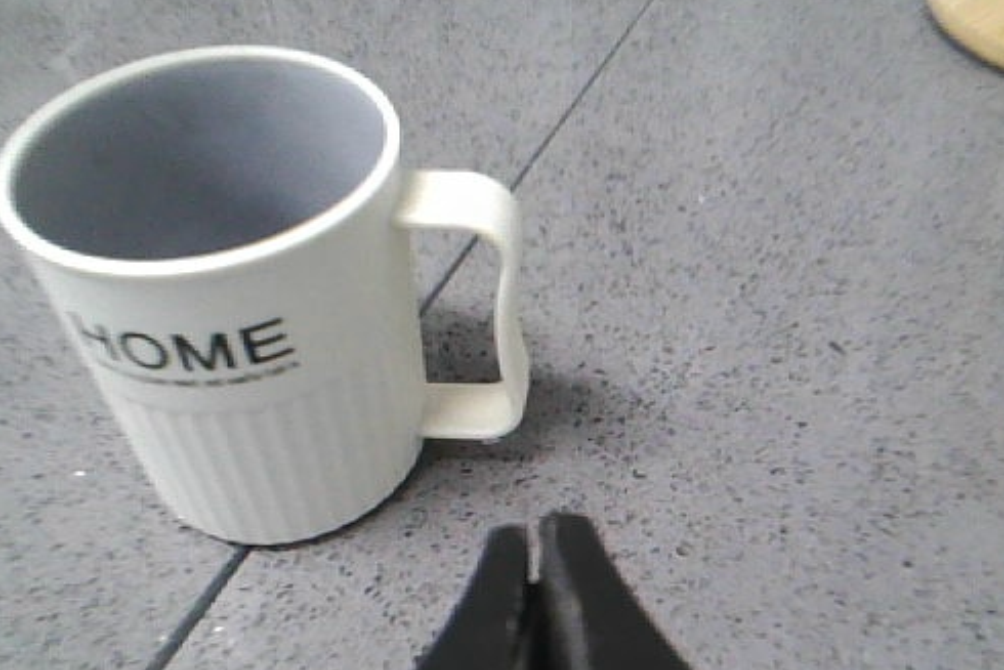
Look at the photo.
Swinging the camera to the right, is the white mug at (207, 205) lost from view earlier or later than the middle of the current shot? earlier
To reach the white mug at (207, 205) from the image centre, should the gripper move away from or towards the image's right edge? away from
